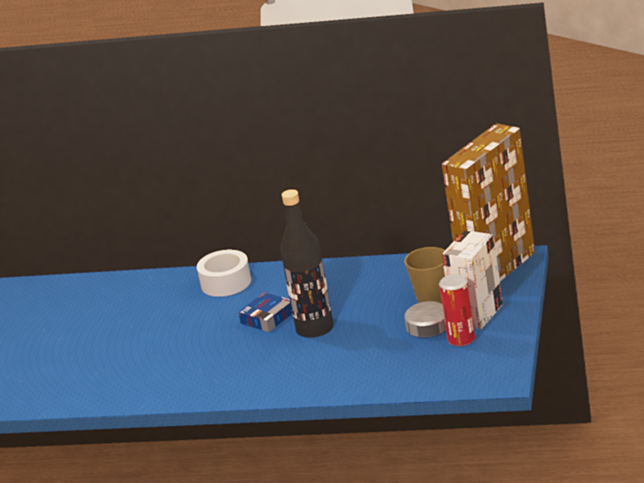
Report the depth value at the surface at [434, 241]. Use centimeters. Roughly is fine. Tell me briefly. -> I'd say 475 centimeters.
How far is the can at [425, 319] from the box at [266, 311]? Use centimeters. Roughly is fine. Tell me briefly. -> My estimate is 34 centimeters.
More than 200 centimeters between the camera and the box at [266, 311]? Return a boolean. -> true
In this picture, how far from the camera is the can at [425, 319]? Use centimeters. Roughly is fine. Tell me briefly. -> That's 406 centimeters.
Between the surface at [145, 73] and the surface at [196, 169], what's the distance? Use centimeters. Roughly is fine. Tell me briefly. -> Just about 25 centimeters.
